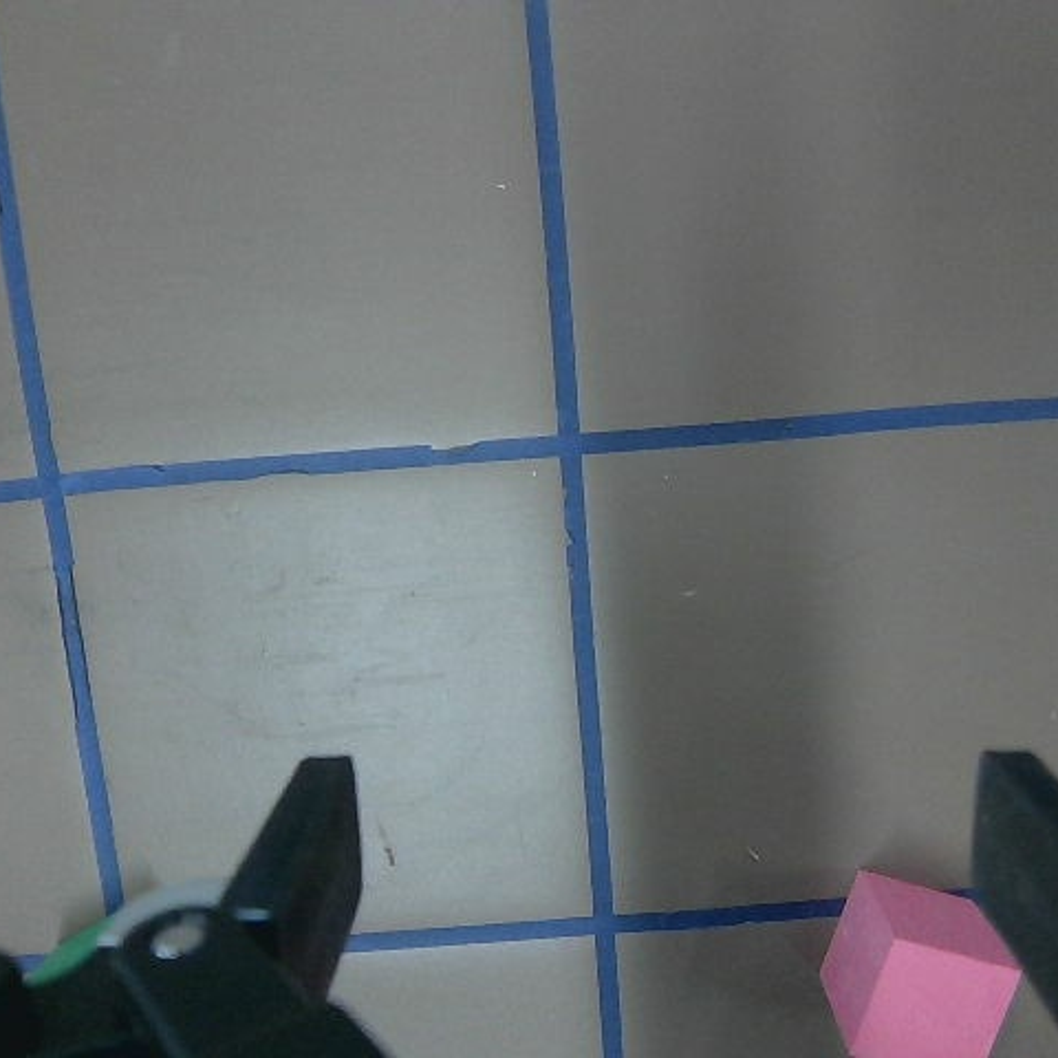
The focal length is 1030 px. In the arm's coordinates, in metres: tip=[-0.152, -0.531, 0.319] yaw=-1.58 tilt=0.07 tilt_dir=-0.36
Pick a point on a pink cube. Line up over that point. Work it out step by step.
Pink cube: at (922, 975)
Going straight down, the gripper lands at: (615, 513)
Offset right in the picture ≈ 0.128 m
Offset up in the picture ≈ -0.198 m
Picture right, in the arm's axes = (cos(yaw), sin(yaw)) = (cos(-1.58), sin(-1.58)) = (-0.009, -1.000)
Picture up, in the arm's axes = (-sin(yaw), cos(yaw)) = (1.000, -0.009)
Move = offset right × picture right + offset up × picture up = 0.128 × (-0.009, -1.000) + (-0.198) × (1.000, -0.009) = (-0.199, -0.126) m
New position = tip + move = (-0.152, -0.531) + (-0.199, -0.126) = (-0.351, -0.657) m
Length of the move = √((-0.199)² + (-0.126)²) = 0.236 m
Lined up before moving (within 0.02 m)? 0.236 ≥ 0.02, so no
